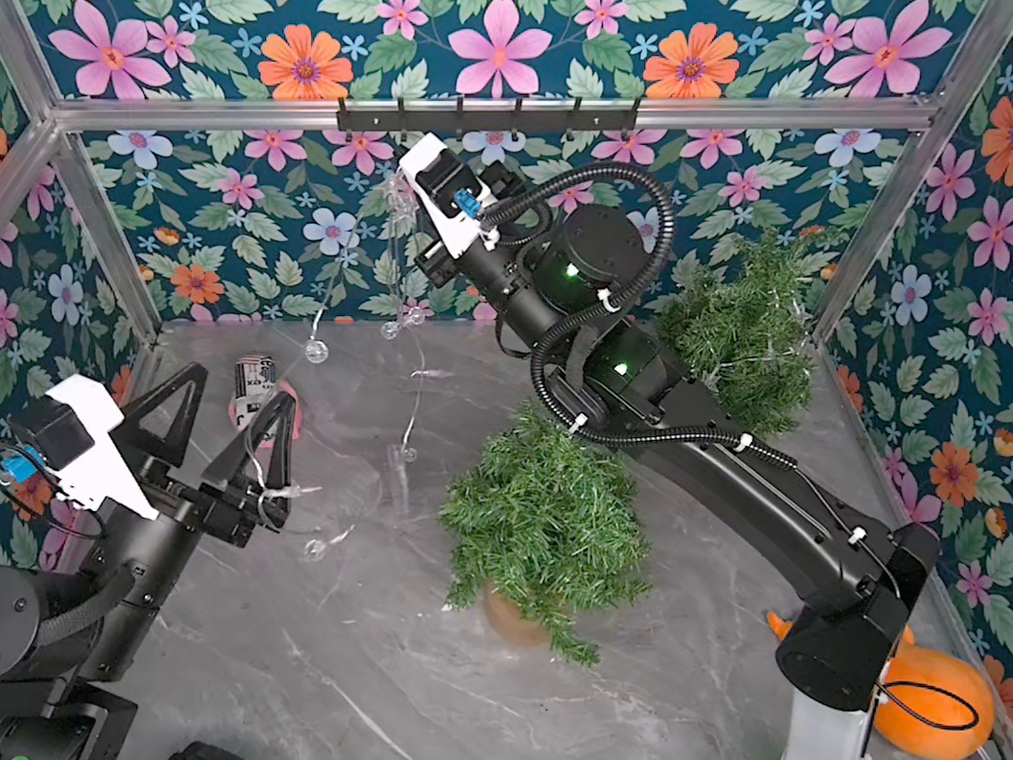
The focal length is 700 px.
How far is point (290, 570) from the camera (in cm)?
94.7
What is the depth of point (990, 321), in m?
0.89
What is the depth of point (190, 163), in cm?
102.0
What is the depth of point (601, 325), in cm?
48.1
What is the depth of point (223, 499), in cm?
43.3
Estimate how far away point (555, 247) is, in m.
0.46
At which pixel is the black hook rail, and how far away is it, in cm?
(400, 122), 93.3 cm
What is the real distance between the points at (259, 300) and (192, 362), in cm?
15.6
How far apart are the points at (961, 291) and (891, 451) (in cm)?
27.1
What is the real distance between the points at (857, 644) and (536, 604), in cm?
35.7
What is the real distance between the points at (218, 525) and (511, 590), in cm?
32.3
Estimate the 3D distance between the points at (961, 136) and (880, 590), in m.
0.79
